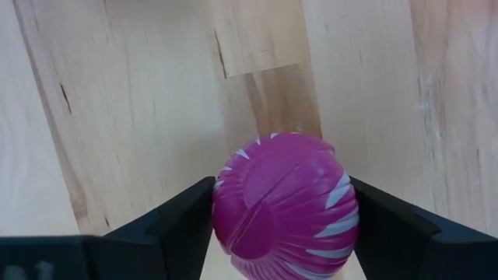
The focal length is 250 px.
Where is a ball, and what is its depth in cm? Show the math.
Location: (285, 204)
Opposite edges: (213, 206), (357, 206)
Size in the image = 357 − 213 = 144 px
Actual size ≈ 4.6 cm
Depth = focal length × actual size / size in the image = 250 × 4.6 / 144 = 8.0 cm
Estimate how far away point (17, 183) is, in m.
0.130
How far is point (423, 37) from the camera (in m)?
0.105
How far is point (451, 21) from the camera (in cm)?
10.4
